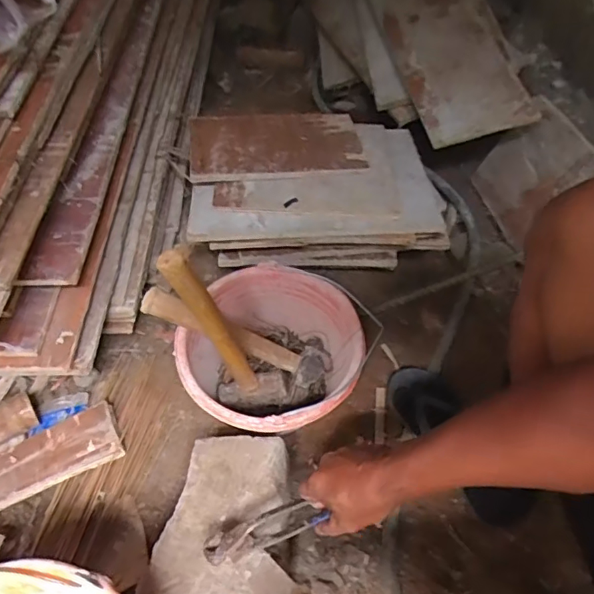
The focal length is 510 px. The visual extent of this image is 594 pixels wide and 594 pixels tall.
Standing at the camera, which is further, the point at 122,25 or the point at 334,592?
the point at 122,25

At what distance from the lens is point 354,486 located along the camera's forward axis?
494 mm

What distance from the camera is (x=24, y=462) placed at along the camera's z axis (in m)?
0.753

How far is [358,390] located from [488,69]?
715 mm

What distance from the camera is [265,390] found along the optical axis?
746 millimetres

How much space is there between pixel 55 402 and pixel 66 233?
0.277 metres

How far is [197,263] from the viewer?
3.500 ft

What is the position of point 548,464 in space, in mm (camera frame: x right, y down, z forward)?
(190, 126, 387)

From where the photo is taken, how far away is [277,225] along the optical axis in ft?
2.773

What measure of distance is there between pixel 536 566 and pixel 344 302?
43.3 centimetres

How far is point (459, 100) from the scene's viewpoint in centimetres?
103.5

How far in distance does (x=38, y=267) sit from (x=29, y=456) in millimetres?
280

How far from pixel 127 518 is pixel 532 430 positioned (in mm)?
579

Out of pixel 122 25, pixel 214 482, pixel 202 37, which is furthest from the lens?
pixel 202 37

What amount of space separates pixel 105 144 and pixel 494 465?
828 millimetres

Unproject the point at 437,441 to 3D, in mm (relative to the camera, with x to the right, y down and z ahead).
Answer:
(119, 122, 434)

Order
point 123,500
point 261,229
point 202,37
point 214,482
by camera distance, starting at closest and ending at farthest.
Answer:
point 214,482 < point 123,500 < point 261,229 < point 202,37

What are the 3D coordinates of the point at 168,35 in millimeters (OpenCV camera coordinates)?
(-323, -656, 1288)

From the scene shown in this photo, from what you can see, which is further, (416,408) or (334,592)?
(416,408)

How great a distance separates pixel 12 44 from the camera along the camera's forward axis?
71.7 centimetres

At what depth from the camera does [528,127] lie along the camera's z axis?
1.019m

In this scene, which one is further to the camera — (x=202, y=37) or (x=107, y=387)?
(x=202, y=37)

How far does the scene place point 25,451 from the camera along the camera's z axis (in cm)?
76.4
